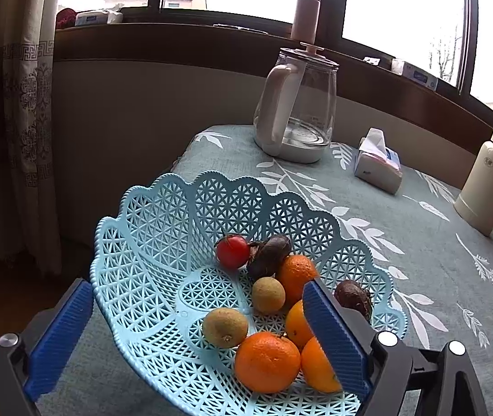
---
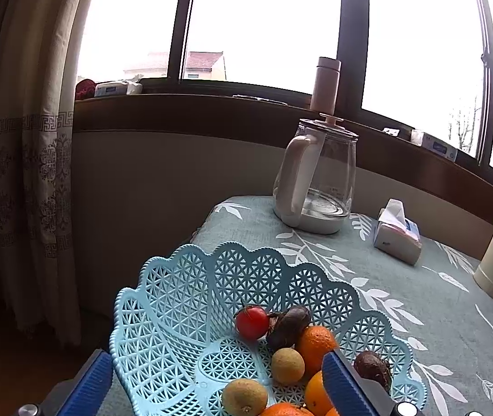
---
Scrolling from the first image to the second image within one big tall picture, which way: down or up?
up

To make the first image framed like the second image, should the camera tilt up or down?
up

